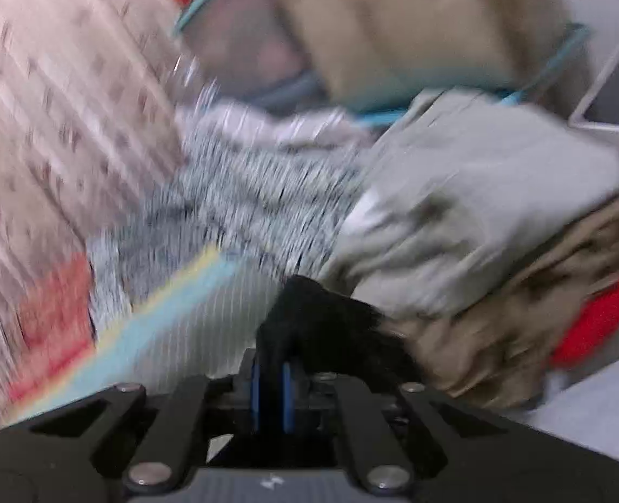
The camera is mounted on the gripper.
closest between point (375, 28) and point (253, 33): Point (375, 28)
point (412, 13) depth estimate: 512 mm
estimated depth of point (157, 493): 50 mm
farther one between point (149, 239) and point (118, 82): Point (118, 82)
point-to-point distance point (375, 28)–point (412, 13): 90 mm
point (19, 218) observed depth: 931 mm
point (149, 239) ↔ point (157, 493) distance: 917 mm
